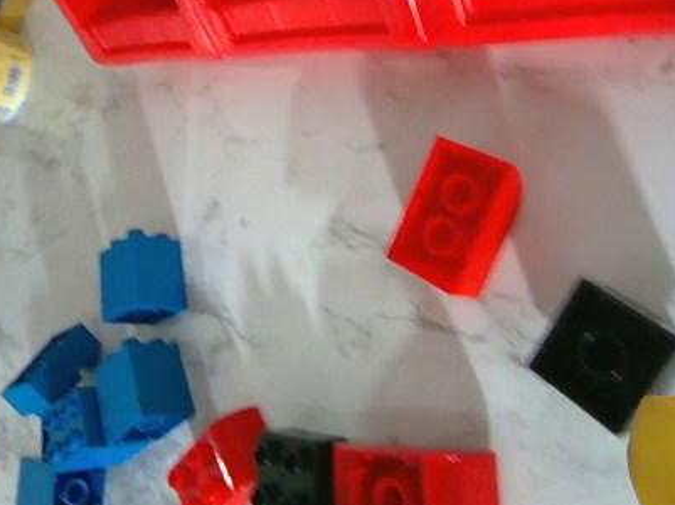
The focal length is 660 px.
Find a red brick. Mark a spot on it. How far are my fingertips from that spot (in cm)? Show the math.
Where the fingertips would meet: pixel (305, 427), depth ~ 9.3 cm
Red brick: pixel (453, 212), depth ~ 22.7 cm
Ahead = object depth - fingertip depth = 22.7 - 9.3 = 13.4 cm
Right of the fingertips ~ 5.2 cm
Down from the fingertips ~ -2.2 cm
Straight-line distance = sqrt(ahead**2 + right**2 + down**2) = sqrt(13.4**2 + 5.2**2 + (-2.2)**2) = 14.5 cm
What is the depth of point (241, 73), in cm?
35.3
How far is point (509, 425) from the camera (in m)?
0.220
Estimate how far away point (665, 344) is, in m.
0.174
